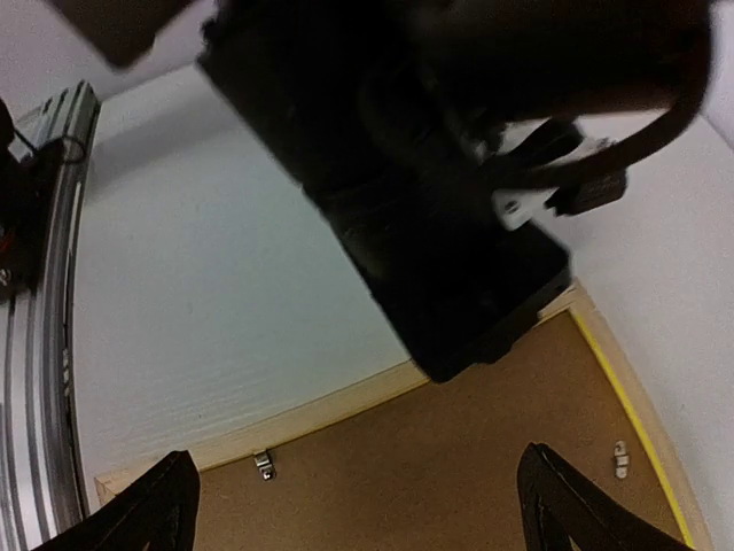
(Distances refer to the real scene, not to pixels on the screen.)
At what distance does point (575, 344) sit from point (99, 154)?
0.41 m

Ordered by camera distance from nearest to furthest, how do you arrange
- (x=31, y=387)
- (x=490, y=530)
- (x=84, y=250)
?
(x=490, y=530) → (x=31, y=387) → (x=84, y=250)

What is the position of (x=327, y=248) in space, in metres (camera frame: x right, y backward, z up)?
(-0.020, -0.246, 0.017)

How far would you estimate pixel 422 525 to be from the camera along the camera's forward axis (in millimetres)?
173

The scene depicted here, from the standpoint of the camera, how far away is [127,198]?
10.83 inches

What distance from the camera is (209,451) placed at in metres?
0.19

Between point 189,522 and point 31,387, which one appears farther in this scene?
point 31,387

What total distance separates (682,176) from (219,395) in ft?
1.34

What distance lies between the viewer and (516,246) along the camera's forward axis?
4.69 inches

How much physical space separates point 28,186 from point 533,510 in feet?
1.41

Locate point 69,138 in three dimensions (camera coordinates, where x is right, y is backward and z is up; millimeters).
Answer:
(-296, -311, 141)

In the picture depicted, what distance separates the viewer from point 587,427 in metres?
0.19

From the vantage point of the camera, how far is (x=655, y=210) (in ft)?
0.82

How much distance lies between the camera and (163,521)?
74 mm

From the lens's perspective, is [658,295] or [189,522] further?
[658,295]

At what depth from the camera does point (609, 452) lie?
7.09 inches

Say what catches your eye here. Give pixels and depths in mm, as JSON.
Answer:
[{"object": "backing", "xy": [436, 460], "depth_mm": 188}]

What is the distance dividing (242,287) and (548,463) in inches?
7.84
